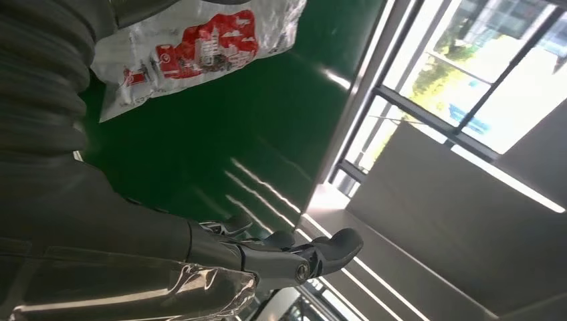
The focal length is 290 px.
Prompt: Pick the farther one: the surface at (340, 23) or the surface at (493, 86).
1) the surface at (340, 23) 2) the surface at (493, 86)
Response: 2)

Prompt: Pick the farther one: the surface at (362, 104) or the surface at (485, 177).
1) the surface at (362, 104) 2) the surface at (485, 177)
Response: 1)

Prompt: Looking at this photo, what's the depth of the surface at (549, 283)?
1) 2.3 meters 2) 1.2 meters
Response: 1)

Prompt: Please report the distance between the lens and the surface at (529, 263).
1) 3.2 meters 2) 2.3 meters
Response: 2)

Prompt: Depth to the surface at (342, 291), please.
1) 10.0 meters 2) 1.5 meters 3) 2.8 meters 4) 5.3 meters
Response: 3)

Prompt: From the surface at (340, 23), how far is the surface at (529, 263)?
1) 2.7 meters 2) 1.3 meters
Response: 1)

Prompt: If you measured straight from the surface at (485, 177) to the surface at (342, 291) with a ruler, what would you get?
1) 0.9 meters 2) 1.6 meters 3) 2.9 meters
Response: 2)

